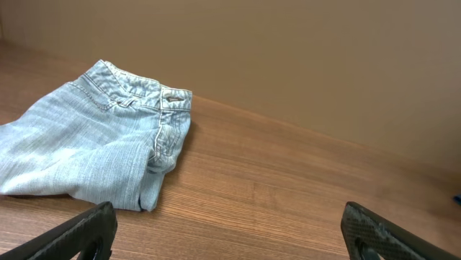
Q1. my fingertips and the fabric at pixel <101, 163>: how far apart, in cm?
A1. 21.0

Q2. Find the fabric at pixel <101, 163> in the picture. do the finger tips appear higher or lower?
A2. lower

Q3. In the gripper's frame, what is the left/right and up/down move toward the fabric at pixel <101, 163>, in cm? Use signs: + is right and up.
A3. -14.0, -7.1

